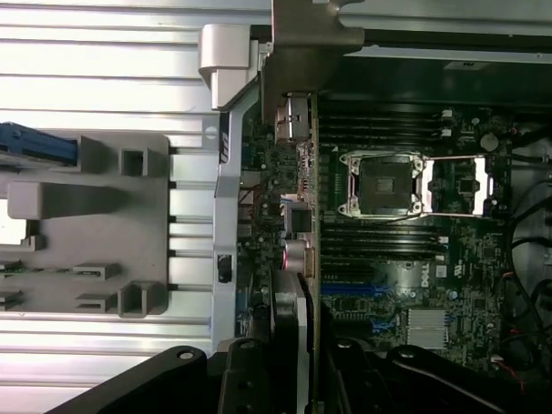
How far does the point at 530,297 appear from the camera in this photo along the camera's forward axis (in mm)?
411

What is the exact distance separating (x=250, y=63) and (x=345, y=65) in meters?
0.074

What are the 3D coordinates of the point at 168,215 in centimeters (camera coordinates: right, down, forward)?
(-12.4, 1.0, 41.5)

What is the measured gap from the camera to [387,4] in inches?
16.16

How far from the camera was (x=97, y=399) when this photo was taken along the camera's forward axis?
78 mm

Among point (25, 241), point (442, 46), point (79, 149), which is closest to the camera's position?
point (442, 46)

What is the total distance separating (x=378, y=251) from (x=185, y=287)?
0.737 ft

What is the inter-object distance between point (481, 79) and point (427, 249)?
180mm

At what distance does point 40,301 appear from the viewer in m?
0.409

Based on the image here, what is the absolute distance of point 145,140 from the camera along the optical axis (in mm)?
408

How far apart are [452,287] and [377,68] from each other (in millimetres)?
262

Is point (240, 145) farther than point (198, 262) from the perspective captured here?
No

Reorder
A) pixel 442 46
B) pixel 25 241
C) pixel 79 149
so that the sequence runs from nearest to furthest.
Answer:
pixel 442 46, pixel 79 149, pixel 25 241

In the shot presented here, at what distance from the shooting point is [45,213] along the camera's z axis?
27.3cm

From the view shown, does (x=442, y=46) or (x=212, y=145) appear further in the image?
(x=212, y=145)

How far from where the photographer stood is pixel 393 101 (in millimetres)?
388

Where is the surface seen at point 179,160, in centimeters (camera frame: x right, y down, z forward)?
(-11.1, -5.4, 41.4)

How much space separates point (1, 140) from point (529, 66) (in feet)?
1.291

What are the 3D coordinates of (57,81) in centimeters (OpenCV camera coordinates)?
(-25.3, -14.6, 41.1)

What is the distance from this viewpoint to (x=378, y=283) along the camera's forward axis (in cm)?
39.8

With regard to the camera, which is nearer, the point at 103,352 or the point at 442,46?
the point at 442,46

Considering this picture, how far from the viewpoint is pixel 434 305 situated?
40.0cm

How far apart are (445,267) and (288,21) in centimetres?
37.2
